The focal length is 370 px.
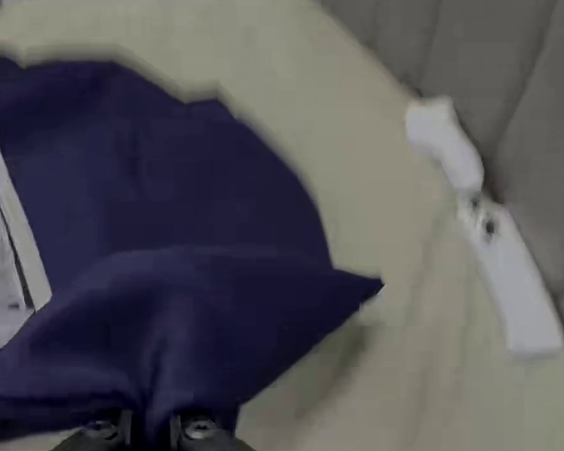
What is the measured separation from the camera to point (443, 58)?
0.423 meters

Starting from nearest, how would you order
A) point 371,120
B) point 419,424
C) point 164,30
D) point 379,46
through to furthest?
point 419,424 < point 371,120 < point 164,30 < point 379,46

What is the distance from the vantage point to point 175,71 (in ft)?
1.226

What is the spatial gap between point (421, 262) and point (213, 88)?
25.5 cm

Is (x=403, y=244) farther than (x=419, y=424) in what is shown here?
Yes

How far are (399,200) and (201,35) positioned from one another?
338mm

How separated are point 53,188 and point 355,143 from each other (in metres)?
0.263

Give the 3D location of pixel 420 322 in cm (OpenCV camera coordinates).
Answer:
(9.6, 6.2, 23.7)

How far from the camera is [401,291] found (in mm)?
247

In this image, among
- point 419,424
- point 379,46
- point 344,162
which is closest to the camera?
point 419,424

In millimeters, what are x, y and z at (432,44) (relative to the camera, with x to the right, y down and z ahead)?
(214, -229, 437)

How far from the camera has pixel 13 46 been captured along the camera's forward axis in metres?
0.381

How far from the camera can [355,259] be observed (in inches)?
10.02

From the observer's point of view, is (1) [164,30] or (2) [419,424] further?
(1) [164,30]

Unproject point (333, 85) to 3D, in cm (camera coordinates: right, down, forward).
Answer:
(6.7, -15.9, 41.3)

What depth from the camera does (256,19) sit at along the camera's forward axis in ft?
1.730

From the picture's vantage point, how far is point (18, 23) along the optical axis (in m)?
0.440

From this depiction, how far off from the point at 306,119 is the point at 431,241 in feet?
0.530

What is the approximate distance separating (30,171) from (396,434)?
0.283 meters

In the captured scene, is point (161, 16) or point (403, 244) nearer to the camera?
point (403, 244)

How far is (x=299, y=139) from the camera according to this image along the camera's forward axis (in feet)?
1.075

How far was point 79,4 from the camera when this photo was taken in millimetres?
511

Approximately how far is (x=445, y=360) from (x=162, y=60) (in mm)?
402
